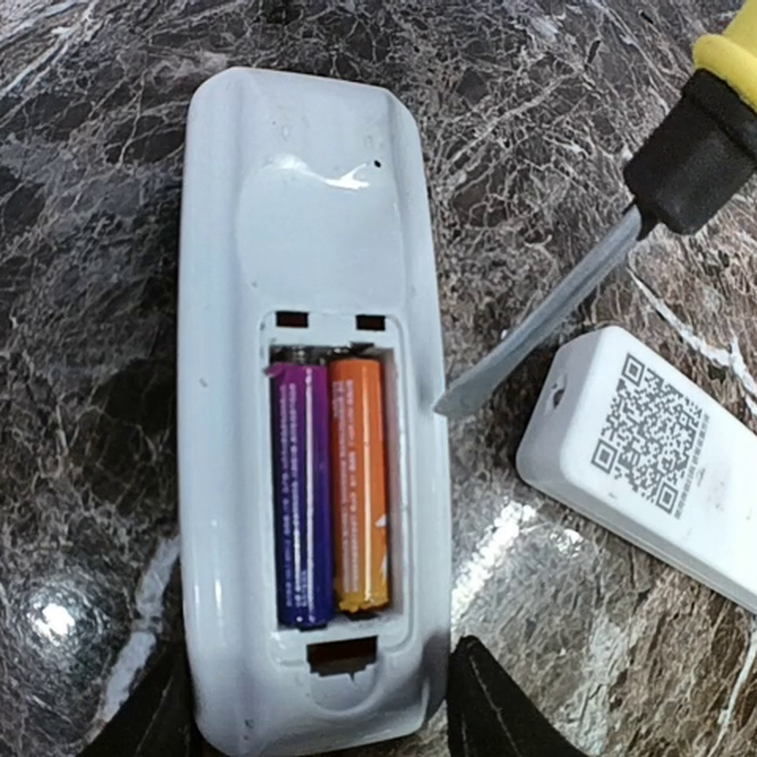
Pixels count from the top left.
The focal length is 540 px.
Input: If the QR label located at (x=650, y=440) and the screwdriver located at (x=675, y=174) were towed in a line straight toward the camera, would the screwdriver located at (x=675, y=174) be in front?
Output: yes
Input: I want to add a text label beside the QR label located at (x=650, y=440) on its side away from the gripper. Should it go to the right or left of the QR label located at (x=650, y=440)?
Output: right
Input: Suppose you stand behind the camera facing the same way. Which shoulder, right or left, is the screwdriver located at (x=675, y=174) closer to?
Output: right
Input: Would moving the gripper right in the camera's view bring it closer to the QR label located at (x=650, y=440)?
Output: yes
